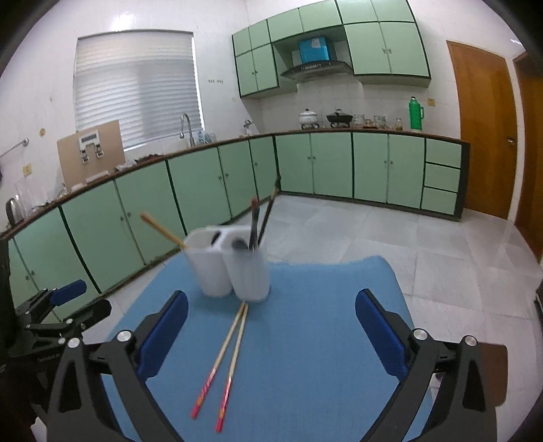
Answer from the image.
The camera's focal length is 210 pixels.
Input: Estimate the camera's range to the green thermos near <416, 114>.
Output: 4.4 ft.
Input: Camera distance of the spot at pixel <440, 196>?
Output: 4.8 ft.
Input: Pick the farther one: the spot at pixel <210, 212> or the spot at pixel <114, 291>.
Output: The spot at pixel <210, 212>.
Input: how much farther is the spot at pixel <312, 201> compared to the spot at pixel <133, 263>
Output: 3.3 ft.
Input: What's the spatial distance between the green thermos near <416, 114> and the spot at pixel <312, 201>?
Output: 4.9 ft.
Input: What is the distance between the camera and the spot at pixel <216, 319>?
Output: 1.1 ft.
Input: How far from the camera would you say the spot at pixel <443, 176> is?
Output: 4.5 ft.
Input: What is the distance between the spot at pixel <216, 319> and the spot at pixel <440, 196>, measured point to point?
Output: 6.8 ft.
